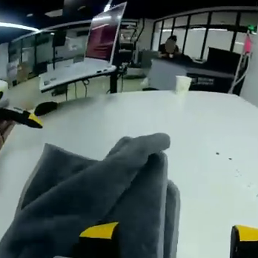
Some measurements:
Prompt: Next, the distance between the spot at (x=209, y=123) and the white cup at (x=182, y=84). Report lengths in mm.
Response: 279 millimeters

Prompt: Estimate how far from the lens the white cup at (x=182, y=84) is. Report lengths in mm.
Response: 673 millimeters

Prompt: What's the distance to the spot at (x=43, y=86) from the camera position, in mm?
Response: 438 millimeters

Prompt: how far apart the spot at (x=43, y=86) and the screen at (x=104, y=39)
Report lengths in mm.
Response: 290 millimeters

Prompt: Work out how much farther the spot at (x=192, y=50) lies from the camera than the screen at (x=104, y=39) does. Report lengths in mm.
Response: 3569 millimeters

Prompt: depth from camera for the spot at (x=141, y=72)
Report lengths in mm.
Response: 4463 millimeters

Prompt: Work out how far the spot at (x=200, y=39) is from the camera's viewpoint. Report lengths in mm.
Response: 3714 millimeters

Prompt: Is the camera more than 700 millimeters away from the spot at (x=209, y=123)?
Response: No

